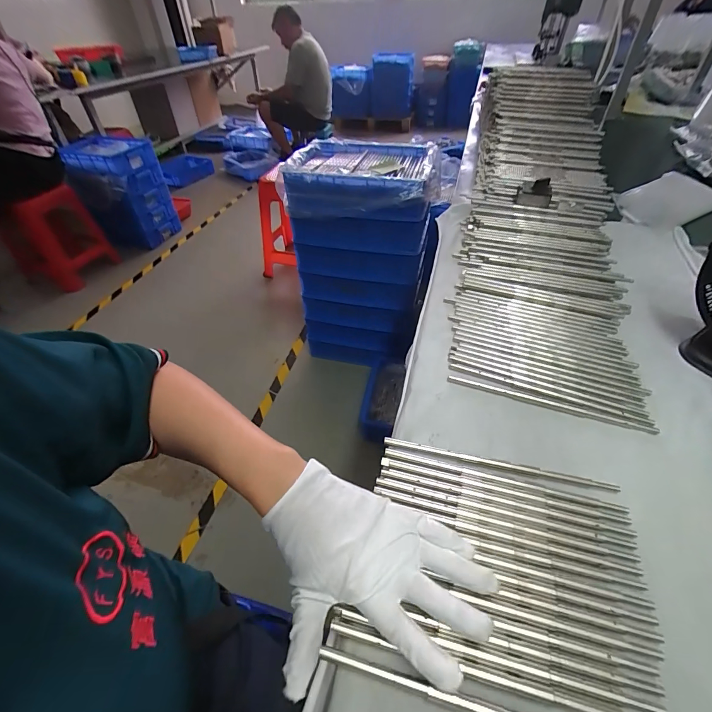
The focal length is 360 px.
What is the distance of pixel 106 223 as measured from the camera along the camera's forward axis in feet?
6.829

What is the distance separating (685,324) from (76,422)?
26.46 inches

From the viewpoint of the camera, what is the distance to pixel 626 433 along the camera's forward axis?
0.368 m

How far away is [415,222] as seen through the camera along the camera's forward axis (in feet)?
3.276

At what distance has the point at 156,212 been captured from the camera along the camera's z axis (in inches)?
84.67

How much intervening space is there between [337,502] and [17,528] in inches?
7.21

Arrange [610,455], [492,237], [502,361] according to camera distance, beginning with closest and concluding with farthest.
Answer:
[610,455]
[502,361]
[492,237]

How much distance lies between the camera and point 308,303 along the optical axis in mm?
1305

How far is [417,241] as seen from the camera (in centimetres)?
103.8

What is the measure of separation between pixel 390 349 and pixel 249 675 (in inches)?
43.18

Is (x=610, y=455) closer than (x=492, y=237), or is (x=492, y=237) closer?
(x=610, y=455)

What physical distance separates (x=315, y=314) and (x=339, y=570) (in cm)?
113.2

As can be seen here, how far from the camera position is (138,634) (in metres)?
0.197

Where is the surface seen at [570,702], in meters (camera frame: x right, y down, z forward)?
(0.135, 0.217, 0.227)

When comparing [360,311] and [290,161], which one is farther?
[360,311]

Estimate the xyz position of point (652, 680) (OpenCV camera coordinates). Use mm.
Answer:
(193, 211, 235)

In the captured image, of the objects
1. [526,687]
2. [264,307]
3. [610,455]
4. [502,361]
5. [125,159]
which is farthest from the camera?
[125,159]

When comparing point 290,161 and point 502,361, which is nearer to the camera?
point 502,361

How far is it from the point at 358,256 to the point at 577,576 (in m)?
0.973

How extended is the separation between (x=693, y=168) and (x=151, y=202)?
236.5 cm

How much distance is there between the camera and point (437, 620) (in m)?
0.254

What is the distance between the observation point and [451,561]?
27.1 centimetres

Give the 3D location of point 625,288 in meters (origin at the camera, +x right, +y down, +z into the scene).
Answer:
(0.393, -0.099, 0.526)
